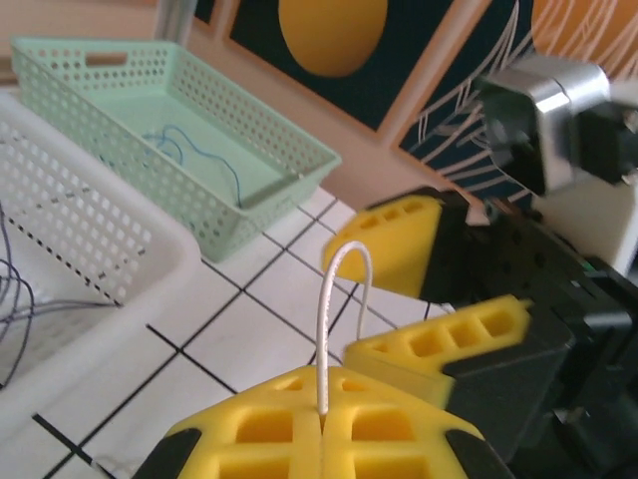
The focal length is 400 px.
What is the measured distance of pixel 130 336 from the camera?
0.715ft

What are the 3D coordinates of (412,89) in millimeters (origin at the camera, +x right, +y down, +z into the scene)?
(146, -233, 601)

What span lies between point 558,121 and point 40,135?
33.9cm

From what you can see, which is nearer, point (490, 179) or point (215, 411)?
point (215, 411)

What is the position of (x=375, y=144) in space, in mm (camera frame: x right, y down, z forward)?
(97, -162, 657)

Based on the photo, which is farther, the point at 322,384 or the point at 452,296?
the point at 452,296

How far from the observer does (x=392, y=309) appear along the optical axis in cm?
50.6

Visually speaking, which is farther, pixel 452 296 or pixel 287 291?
pixel 287 291

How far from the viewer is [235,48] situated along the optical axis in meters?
0.68

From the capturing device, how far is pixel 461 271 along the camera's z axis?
0.21m

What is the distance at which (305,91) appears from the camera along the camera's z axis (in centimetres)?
66.8

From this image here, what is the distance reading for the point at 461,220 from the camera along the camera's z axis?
19.4cm

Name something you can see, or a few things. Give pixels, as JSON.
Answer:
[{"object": "white cable", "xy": [324, 311]}]

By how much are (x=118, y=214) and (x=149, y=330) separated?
10.4cm

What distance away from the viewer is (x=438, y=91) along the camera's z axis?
0.59m

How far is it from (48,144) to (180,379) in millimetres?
209

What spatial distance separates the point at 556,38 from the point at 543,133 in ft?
1.65

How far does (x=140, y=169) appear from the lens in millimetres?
414
